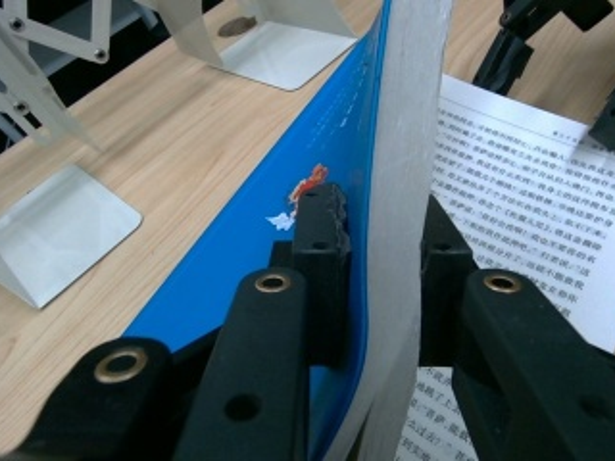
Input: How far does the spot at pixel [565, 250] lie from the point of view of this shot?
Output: 0.185 m
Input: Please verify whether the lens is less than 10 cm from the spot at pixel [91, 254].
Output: no
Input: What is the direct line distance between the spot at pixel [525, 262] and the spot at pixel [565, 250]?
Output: 0.020 m
